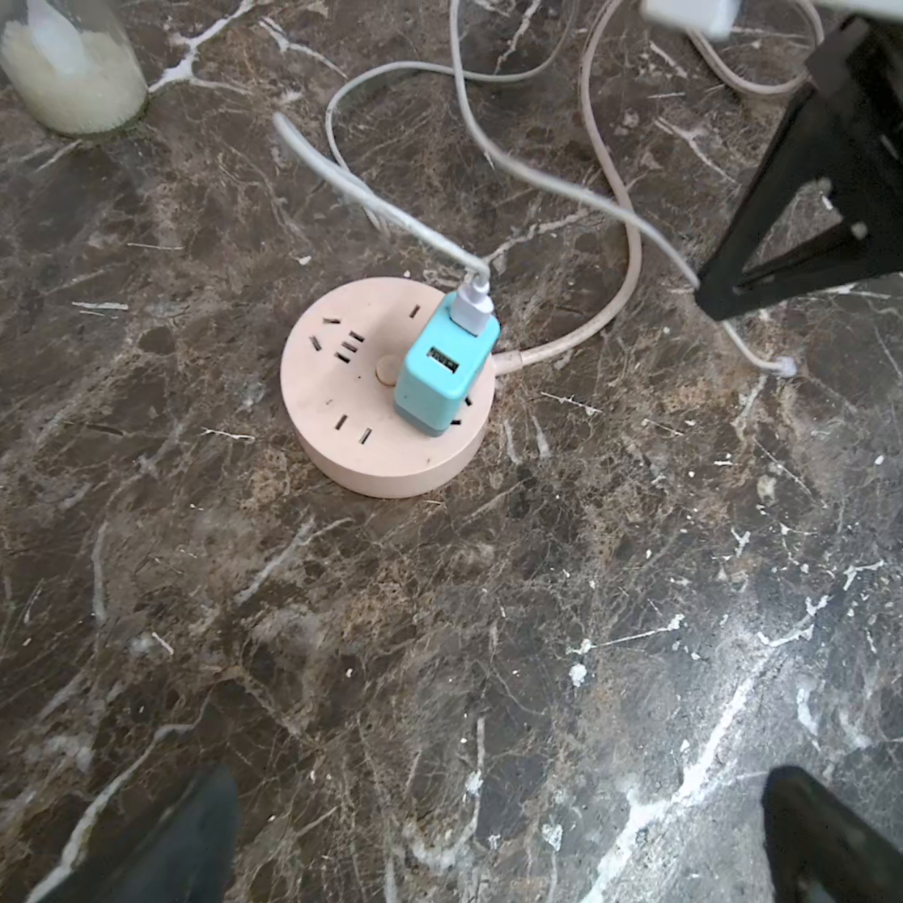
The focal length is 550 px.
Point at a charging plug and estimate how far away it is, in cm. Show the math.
Location: (446, 358)
Opposite edges: (411, 348), (475, 379)
Size in pixels = sqrt((475 - 411)**2 + (379 - 348)**2) = 71 px
Real size ~ 2.7 cm
Distance = focal length * real size / size in pixels = 550 * 2.7 / 71 = 20.9 cm
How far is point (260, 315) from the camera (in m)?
0.291
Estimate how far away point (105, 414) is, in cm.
26.2
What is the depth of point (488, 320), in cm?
20.9
